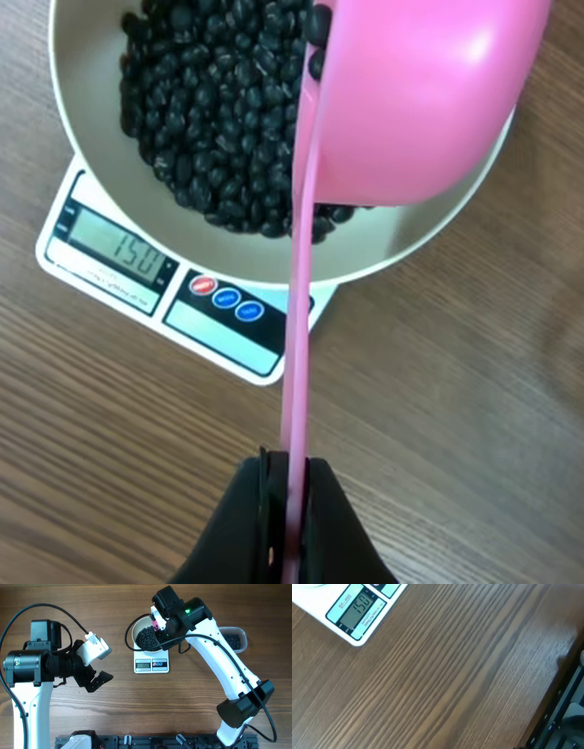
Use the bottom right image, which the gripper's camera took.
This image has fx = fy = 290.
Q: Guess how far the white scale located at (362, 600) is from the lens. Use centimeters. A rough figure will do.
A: Maybe 37 centimeters.
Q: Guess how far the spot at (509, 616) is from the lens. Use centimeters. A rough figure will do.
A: Maybe 45 centimeters.
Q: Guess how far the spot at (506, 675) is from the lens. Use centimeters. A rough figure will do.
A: Maybe 43 centimeters.
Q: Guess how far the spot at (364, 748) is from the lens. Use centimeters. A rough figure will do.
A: Maybe 36 centimeters.
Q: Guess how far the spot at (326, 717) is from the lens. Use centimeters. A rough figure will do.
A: Maybe 35 centimeters.
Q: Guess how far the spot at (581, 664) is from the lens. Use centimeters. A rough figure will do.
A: Maybe 45 centimeters.
